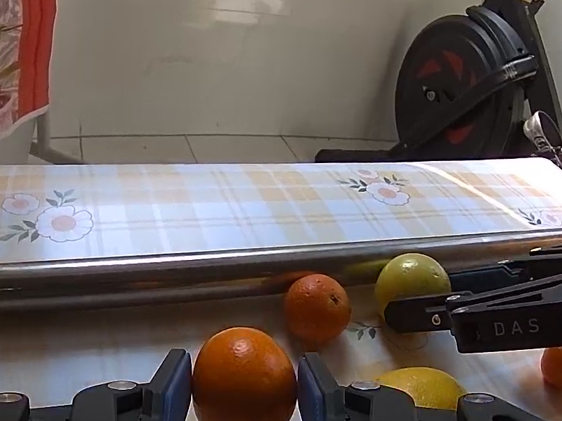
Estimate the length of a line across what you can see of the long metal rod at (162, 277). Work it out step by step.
Actual size ≈ 2.6 cm
Edges: (161, 254), (164, 302)
Size in the image = √((164 − 161)² + (302 − 254)²) = 48 px
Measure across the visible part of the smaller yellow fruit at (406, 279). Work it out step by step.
Actual size ≈ 4.3 cm
Edges: (374, 290), (442, 268)
Size in the image = √((442 − 374)² + (290 − 268)²) = 71 px
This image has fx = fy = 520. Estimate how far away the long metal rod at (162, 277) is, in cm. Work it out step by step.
Depth = focal length × actual size ÷ size in the image = 520 × 2.6 ÷ 48 = 28.2 cm
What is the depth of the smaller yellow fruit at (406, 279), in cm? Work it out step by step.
Depth = focal length × actual size ÷ size in the image = 520 × 4.3 ÷ 71 = 31.5 cm
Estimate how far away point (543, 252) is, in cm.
27.7
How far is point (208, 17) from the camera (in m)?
1.286
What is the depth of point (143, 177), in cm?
40.0
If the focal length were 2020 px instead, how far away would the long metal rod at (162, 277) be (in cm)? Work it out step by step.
Depth = focal length × actual size ÷ size in the image = 2020 × 2.6 ÷ 48 = 109.4 cm
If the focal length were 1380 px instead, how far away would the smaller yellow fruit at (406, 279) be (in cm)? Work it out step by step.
Depth = focal length × actual size ÷ size in the image = 1380 × 4.3 ÷ 71 = 83.6 cm
